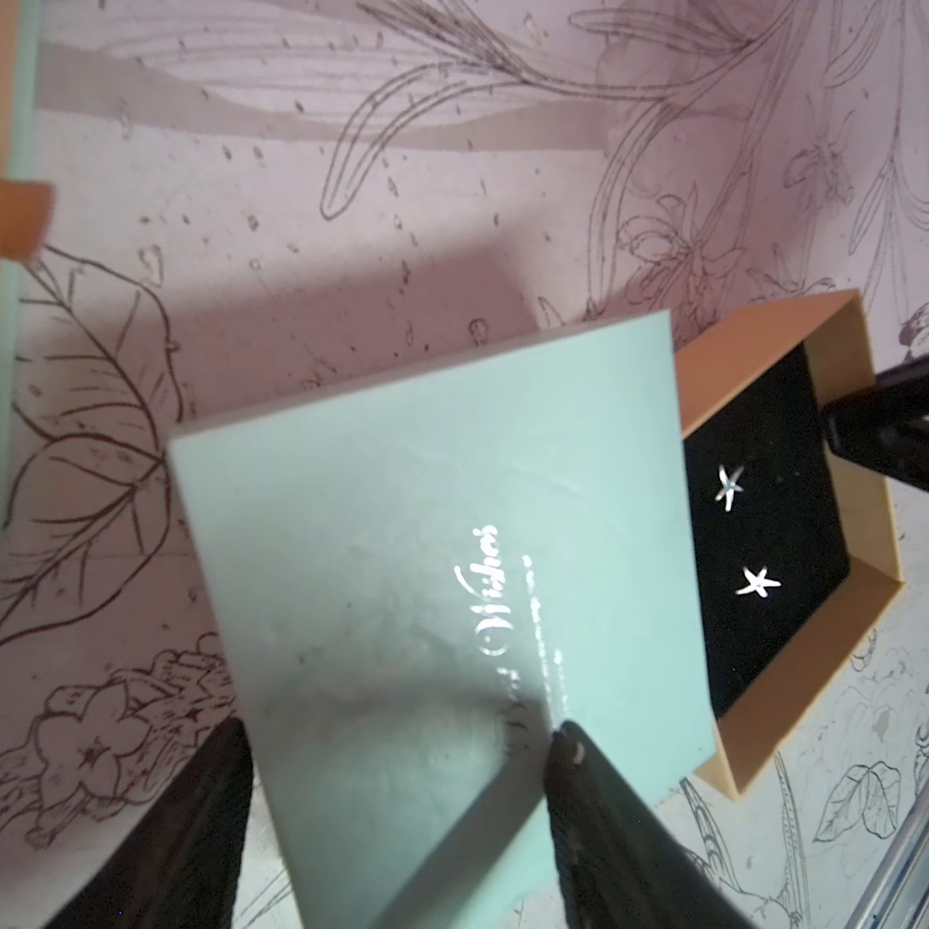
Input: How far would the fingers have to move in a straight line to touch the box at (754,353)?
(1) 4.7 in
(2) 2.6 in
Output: 1
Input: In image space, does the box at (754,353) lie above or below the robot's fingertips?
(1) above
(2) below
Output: 1
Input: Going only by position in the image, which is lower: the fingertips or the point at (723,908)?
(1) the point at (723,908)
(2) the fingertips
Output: 1
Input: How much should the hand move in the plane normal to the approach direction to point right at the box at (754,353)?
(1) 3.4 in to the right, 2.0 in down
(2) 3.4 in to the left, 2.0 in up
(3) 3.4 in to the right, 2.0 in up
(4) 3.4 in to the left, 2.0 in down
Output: 3
